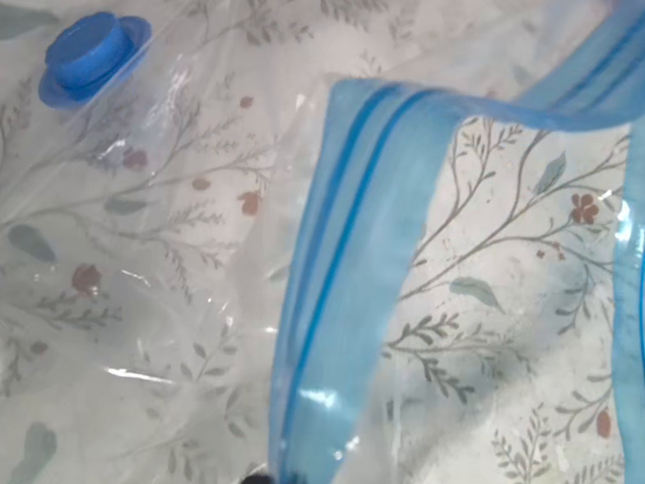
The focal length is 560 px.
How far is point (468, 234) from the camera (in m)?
0.26
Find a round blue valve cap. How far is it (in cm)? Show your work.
Location: (97, 48)
Edge pixels: (39, 91), (141, 19)
Apparent size = sqrt((141 - 39)^2 + (91 - 19)^2) = 125 px
Real size: about 5.6 cm
Distance = focal length * real size / apparent size = 560 * 5.6 / 125 = 25.1 cm
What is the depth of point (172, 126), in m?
0.25
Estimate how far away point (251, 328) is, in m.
0.24
